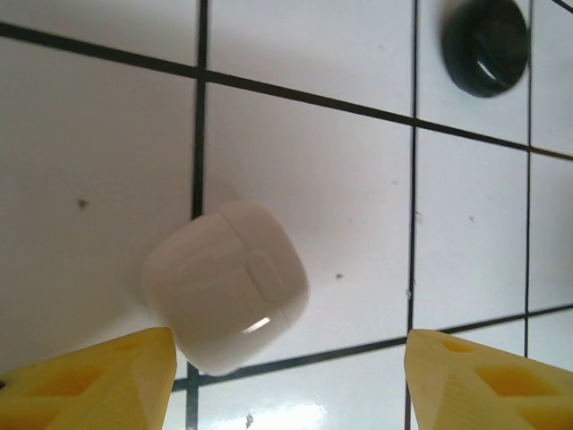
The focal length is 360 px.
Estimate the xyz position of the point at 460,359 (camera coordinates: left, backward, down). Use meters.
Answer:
(-0.037, -0.073, 0.030)

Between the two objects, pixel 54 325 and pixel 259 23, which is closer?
pixel 54 325

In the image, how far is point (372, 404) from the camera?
0.152 m

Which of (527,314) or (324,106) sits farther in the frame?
(527,314)

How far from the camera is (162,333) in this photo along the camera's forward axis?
84mm

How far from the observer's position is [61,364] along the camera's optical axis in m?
0.067

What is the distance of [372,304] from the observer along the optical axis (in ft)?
0.497

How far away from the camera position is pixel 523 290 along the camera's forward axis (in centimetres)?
20.9

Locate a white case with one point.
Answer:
[226, 285]

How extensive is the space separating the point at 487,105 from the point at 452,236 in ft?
0.252

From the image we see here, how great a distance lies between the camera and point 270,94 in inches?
5.04

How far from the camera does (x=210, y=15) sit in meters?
0.117

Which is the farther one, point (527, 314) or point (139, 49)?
point (527, 314)

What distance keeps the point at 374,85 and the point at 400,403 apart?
142mm

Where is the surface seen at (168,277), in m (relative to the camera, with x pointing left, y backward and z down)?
(0.033, -0.100, 0.017)

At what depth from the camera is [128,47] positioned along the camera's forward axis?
10.5cm

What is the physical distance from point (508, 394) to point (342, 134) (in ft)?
0.341

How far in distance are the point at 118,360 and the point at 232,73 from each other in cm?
9.4
